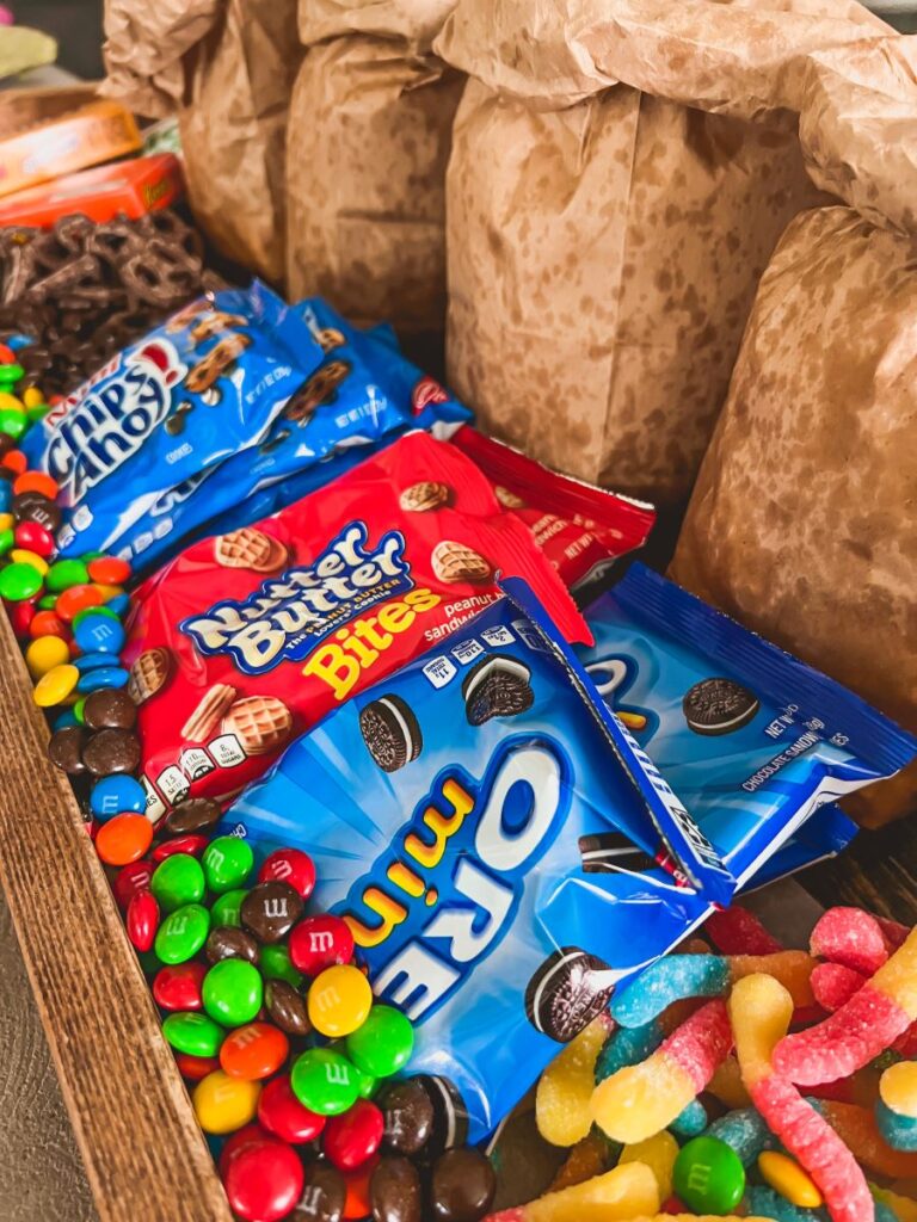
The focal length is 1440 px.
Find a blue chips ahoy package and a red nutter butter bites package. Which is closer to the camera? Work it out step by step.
Blue chips ahoy package: pixel (303, 437), depth ≈ 44.3 cm
Red nutter butter bites package: pixel (315, 612), depth ≈ 39.4 cm
Compare the depths: 39.4 < 44.3
Answer: red nutter butter bites package
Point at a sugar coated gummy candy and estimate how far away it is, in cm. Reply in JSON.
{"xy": [664, 1078], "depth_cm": 30.8}
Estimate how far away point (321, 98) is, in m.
0.476
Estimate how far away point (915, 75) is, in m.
0.340
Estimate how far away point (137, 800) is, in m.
0.370
